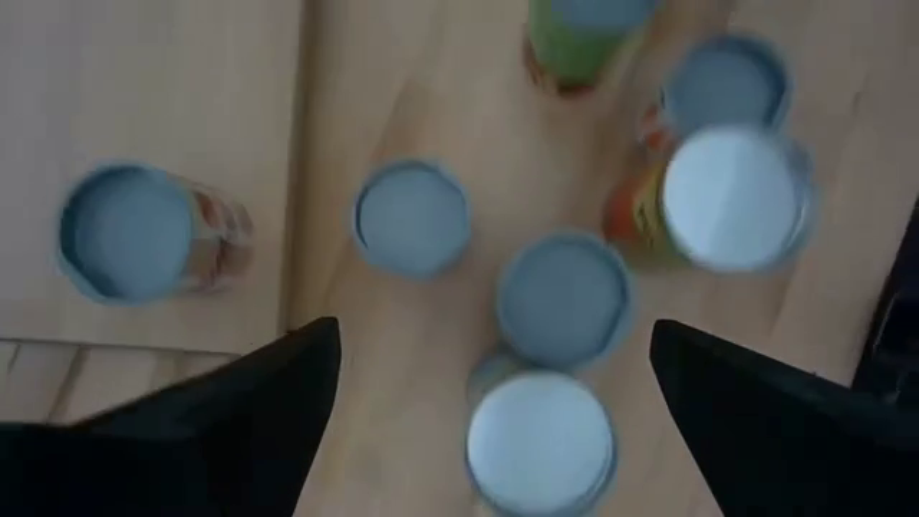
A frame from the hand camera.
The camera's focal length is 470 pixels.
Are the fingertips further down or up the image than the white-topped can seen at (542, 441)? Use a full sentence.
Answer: The fingertips are further up in the image.
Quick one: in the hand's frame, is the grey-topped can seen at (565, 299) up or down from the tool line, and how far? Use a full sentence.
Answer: The up/down move of the end effector in its own frame that lines it up with the grey-topped can seen at (565, 299) is 1.6 in down.
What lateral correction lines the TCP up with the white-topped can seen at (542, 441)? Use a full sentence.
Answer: To line the gripper up with the white-topped can seen at (542, 441), it needs to move 1.0 in right.
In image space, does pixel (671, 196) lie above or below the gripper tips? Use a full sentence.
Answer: In the image, pixel (671, 196) is above the gripper tips.
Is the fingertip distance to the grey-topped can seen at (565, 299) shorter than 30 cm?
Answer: Yes
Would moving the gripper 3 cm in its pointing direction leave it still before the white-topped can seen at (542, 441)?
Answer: Yes
